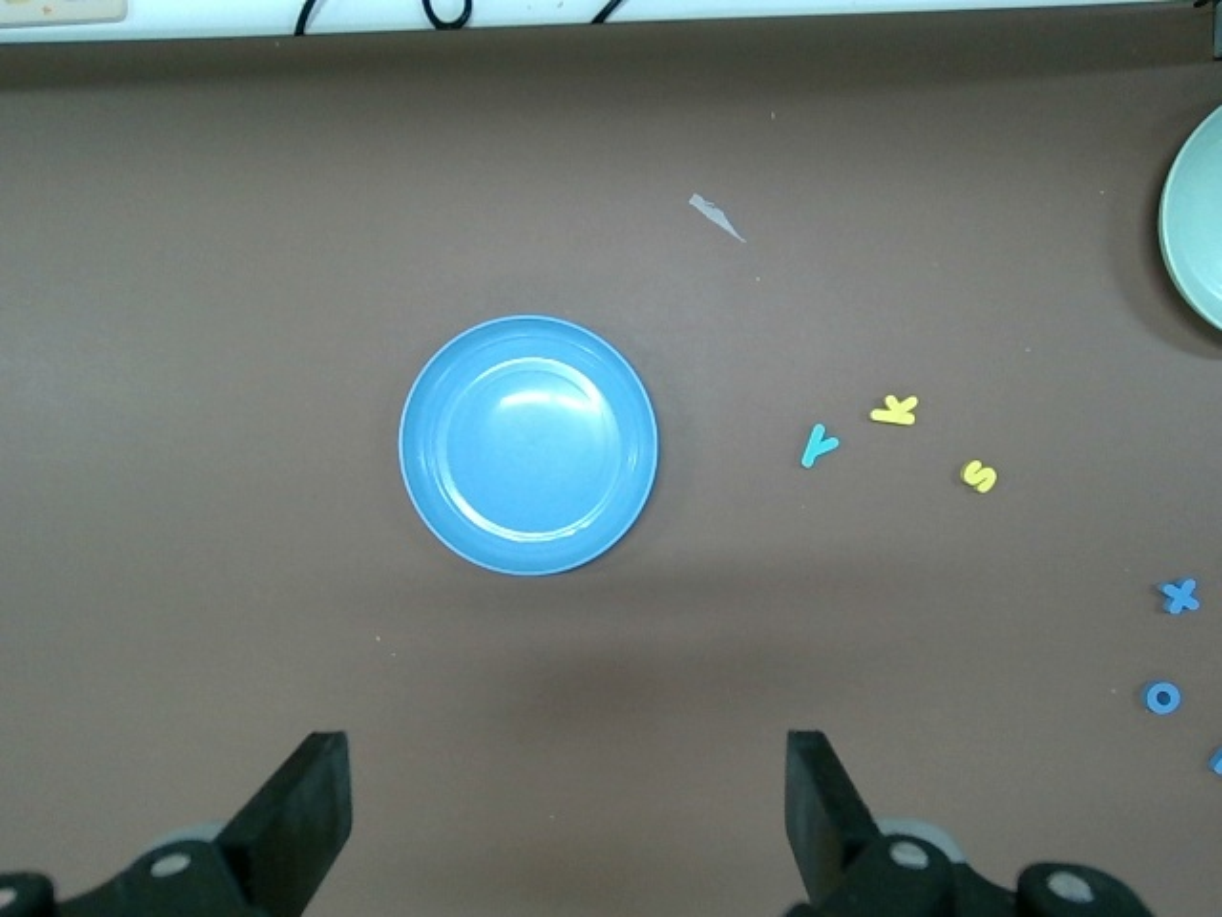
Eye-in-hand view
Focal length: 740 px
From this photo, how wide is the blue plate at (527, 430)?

198 mm

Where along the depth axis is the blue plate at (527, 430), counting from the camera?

580 mm

